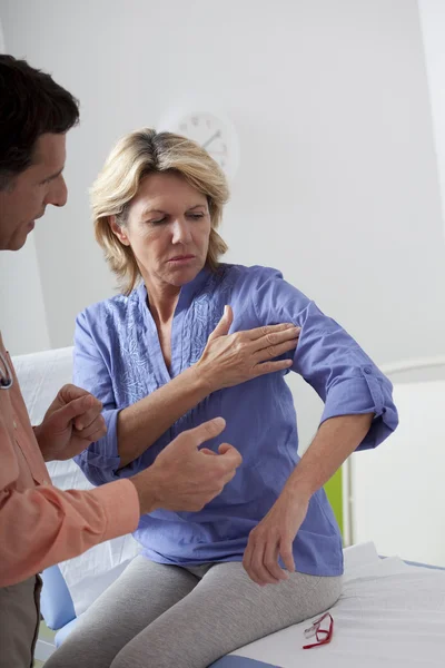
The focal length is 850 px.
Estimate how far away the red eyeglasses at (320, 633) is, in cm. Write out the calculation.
Opposite edges: (324, 613), (323, 645)
Physical size ~ 5.6 cm
Size in the image = sqrt((324 - 323)**2 + (645 - 613)**2) = 32 px
Depth = focal length * physical size / size in the image = 850 * 5.6 / 32 = 148.8 cm
